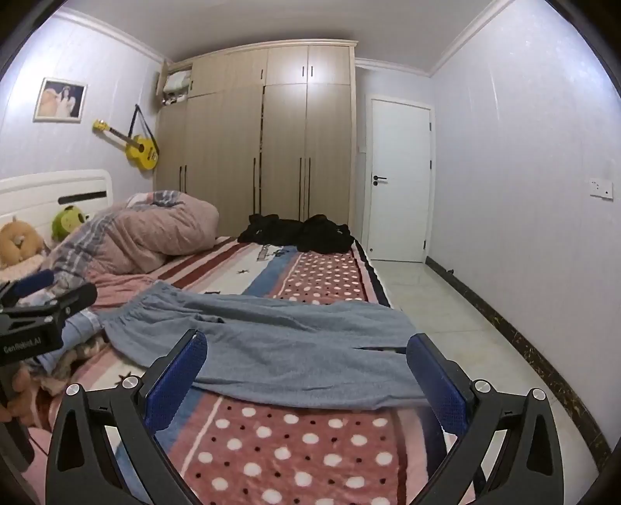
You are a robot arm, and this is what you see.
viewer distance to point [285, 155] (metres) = 2.04
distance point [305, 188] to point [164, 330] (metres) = 1.90
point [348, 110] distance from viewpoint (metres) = 1.86
